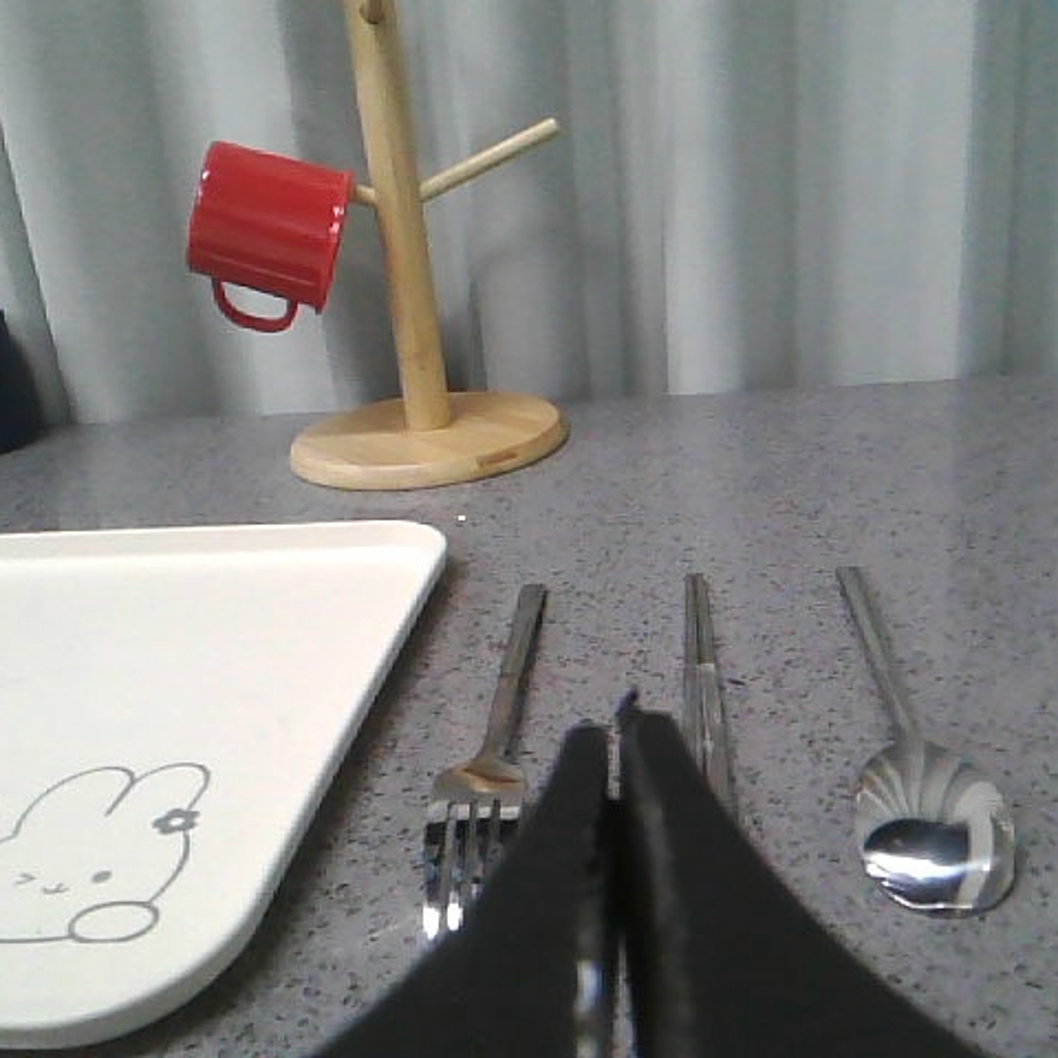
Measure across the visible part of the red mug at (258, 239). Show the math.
True size ≈ 6.7 cm
Edge pixels: (191, 224), (335, 257)
Apparent size = √((335 - 191)² + (257 - 224)²) = 148 px
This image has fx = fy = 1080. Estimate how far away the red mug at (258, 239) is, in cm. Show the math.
Depth = focal length · true size / apparent size = 1080 · 6.7 / 148 = 48.9 cm
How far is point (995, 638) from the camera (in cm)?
35.7
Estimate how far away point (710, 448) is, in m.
0.564
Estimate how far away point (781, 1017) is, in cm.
6.4
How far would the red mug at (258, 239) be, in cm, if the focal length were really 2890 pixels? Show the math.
Depth = focal length · true size / apparent size = 2890 · 6.7 / 148 = 130.8 cm
